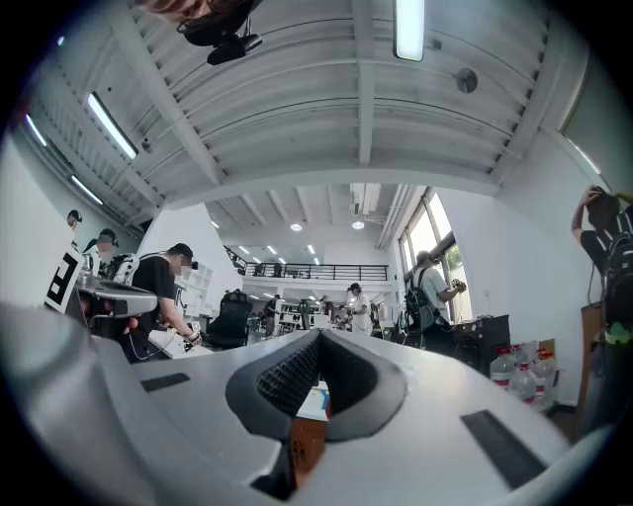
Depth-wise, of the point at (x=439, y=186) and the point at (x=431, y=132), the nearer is the point at (x=431, y=132).
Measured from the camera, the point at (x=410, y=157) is 1.44 metres away.
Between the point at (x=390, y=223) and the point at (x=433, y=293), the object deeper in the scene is the point at (x=390, y=223).
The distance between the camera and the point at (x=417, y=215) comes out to 4.62 metres.
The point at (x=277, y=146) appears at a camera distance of 1.50 metres.
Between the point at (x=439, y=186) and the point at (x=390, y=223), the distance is 4.63 metres.
